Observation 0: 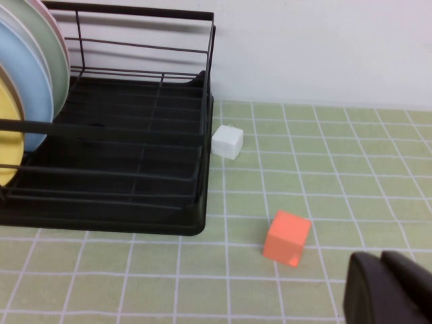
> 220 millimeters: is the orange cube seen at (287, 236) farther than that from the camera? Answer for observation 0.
yes
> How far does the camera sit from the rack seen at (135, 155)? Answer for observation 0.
551 millimeters
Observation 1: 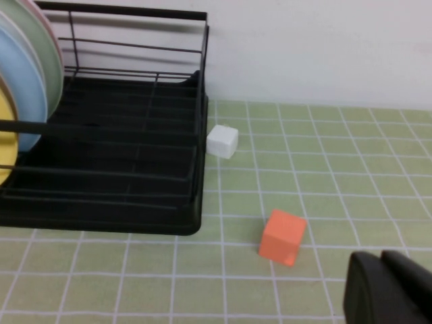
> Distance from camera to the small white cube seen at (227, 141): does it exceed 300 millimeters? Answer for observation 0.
yes
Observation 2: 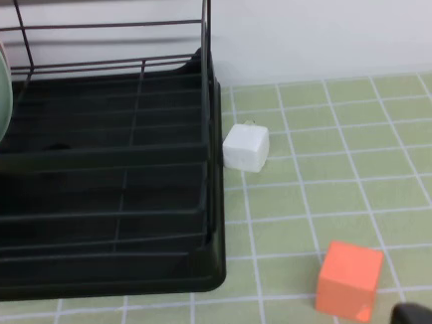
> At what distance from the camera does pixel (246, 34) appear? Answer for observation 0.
661 millimeters
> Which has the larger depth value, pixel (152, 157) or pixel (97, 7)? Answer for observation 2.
pixel (97, 7)
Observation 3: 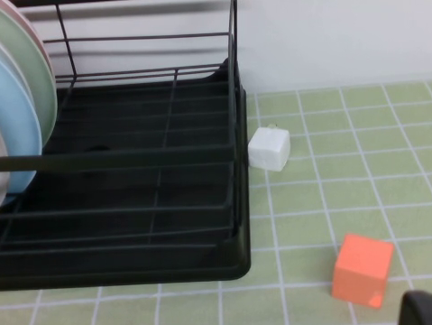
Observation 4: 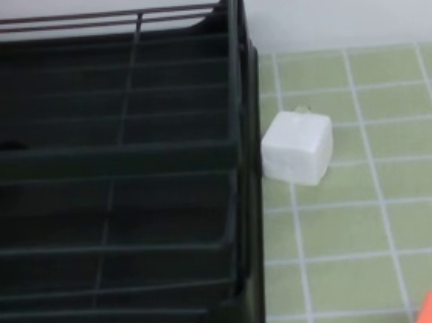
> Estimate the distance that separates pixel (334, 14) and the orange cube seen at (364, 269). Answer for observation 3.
373 millimeters
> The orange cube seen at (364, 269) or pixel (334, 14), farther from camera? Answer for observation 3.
pixel (334, 14)
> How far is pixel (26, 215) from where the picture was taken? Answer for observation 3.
460 millimeters
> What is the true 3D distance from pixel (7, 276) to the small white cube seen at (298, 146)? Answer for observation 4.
188 millimeters
